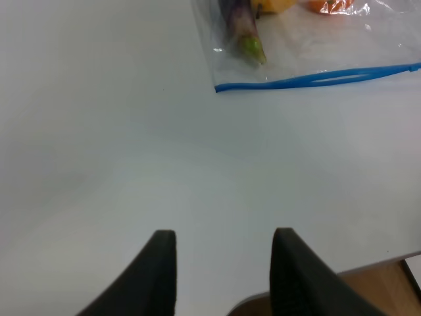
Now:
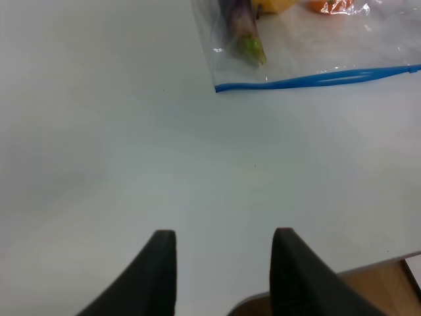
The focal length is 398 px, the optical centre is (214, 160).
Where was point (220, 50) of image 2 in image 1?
[220, 50]
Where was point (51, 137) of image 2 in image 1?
[51, 137]
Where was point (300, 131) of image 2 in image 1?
[300, 132]
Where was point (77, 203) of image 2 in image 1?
[77, 204]
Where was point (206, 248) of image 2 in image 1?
[206, 248]
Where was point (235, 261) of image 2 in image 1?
[235, 261]
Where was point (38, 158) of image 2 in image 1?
[38, 159]
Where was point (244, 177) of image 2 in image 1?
[244, 177]
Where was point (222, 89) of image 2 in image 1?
[222, 89]
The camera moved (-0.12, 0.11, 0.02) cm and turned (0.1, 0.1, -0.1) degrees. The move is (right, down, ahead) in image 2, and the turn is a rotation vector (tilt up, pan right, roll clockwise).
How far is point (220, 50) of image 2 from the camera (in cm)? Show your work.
In image 1: (220, 50)
Lens distortion: small
With the camera's turn undone = (220, 50) rotated by (-0.1, -0.1, 0.1) degrees = (219, 51)
Parallax in x = 219 − 220 = -1 px, too small to triangulate
Estimated depth ≈ 47.7 cm
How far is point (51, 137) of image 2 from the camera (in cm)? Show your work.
In image 1: (51, 137)
Lens distortion: small
With the camera's turn undone = (51, 137) rotated by (-0.1, -0.1, 0.1) degrees = (50, 137)
Parallax in x = 50 − 51 = -1 px, too small to triangulate
Estimated depth ≈ 38.9 cm
